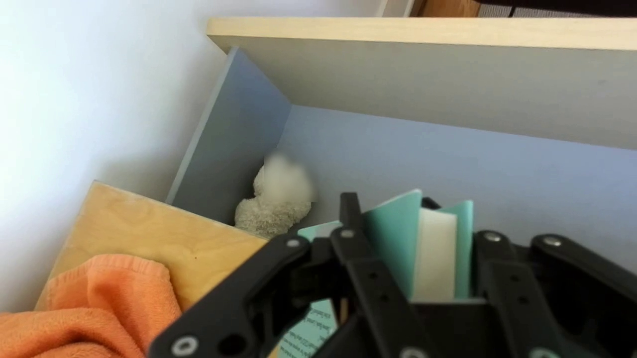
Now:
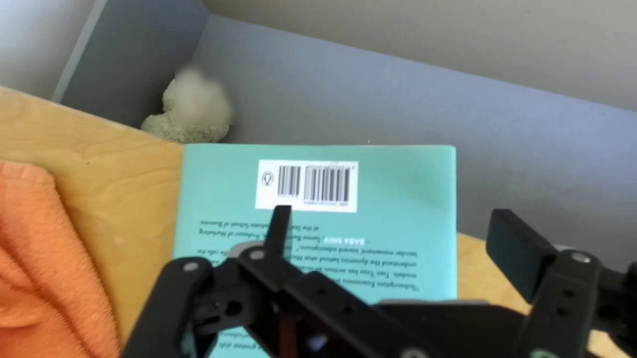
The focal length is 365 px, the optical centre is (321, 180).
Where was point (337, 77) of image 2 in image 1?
[410, 151]
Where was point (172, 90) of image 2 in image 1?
[261, 176]
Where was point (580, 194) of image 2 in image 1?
out of view
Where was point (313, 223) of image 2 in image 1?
hidden
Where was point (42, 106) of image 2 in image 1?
[162, 210]
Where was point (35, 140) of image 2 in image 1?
[157, 239]
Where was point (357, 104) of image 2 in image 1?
[432, 176]
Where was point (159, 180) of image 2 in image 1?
hidden
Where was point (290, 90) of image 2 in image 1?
[365, 167]
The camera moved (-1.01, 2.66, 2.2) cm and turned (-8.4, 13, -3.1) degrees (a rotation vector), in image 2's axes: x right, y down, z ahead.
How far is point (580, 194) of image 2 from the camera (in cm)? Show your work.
Same point in image 1: out of view, so can't triangulate
Depth ≈ 41.0 cm
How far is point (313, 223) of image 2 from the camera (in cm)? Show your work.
Same point in image 1: hidden, so can't triangulate
Depth ≈ 19.7 cm
